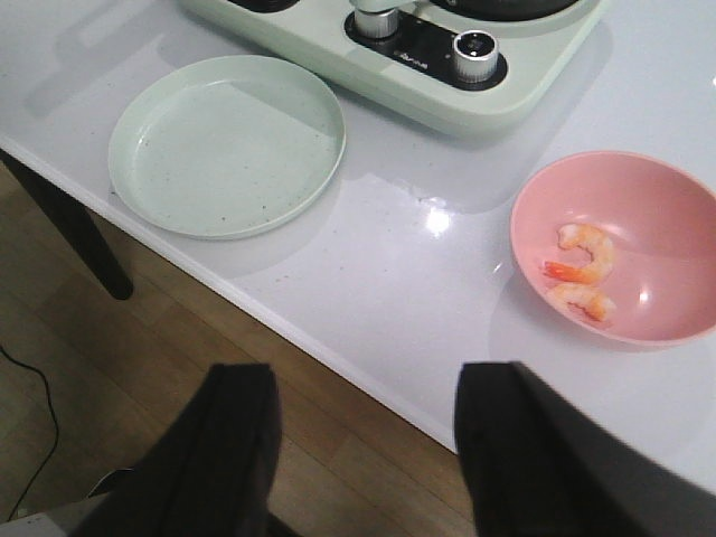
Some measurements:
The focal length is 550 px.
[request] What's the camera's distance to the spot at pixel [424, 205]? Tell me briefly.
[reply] Roughly 41.6 centimeters from the viewpoint.
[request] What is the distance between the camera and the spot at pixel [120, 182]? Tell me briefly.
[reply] 41.9 centimeters, roughly.
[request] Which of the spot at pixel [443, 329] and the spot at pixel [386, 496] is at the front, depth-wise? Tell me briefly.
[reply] Going with the spot at pixel [443, 329].
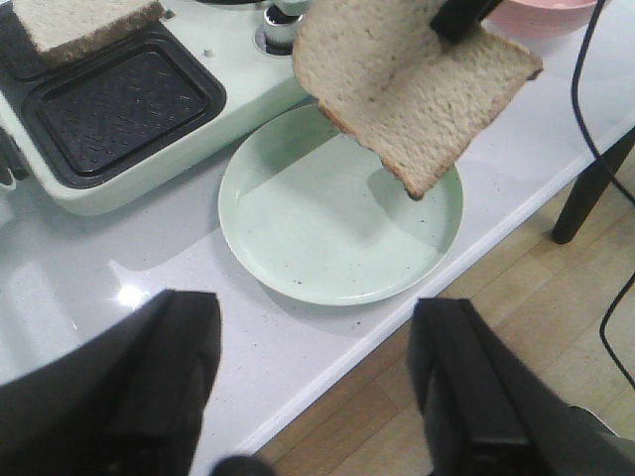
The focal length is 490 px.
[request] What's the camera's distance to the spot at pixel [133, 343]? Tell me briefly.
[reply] Roughly 8.5 centimeters from the viewpoint.
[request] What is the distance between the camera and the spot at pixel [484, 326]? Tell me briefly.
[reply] 9.8 centimeters, roughly.
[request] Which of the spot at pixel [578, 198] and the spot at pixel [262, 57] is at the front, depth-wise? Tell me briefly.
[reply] Going with the spot at pixel [262, 57].
